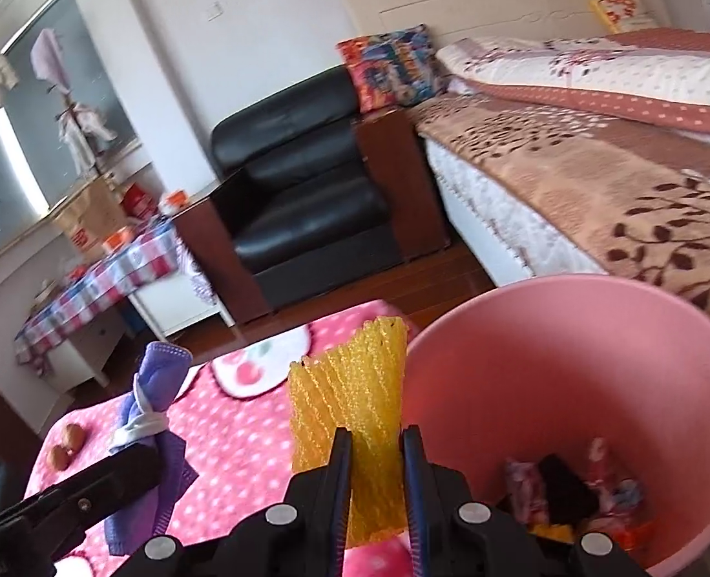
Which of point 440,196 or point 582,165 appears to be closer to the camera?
point 582,165

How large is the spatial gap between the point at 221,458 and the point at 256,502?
0.219 feet

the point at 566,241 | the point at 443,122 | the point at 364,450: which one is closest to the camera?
the point at 364,450

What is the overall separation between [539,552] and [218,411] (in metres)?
0.34

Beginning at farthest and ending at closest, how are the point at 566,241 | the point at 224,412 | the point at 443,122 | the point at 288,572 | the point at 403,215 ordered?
the point at 403,215 → the point at 443,122 → the point at 566,241 → the point at 224,412 → the point at 288,572

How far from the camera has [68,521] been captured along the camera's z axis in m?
0.09

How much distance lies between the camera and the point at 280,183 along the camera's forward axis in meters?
1.72

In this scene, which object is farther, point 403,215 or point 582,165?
point 403,215

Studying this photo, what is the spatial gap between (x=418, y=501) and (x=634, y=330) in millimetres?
241

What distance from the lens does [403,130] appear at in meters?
1.23

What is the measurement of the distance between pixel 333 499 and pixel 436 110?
4.639 feet

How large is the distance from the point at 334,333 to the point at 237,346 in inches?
48.91

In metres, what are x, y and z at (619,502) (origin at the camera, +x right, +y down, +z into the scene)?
(0.234, 0.182, 0.256)

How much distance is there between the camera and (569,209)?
0.41 meters

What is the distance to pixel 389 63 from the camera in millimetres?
1495

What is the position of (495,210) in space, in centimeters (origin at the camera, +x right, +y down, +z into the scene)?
(27.2, -15.7, 73.7)

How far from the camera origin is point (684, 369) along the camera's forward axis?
192 mm

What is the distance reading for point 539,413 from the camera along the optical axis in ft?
1.02

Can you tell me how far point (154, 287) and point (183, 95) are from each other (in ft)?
3.36

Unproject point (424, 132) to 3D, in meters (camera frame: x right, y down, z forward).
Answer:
(0.207, -0.488, 1.154)

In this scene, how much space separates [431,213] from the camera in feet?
4.50

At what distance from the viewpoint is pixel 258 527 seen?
0.226 feet

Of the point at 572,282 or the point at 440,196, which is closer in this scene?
the point at 572,282
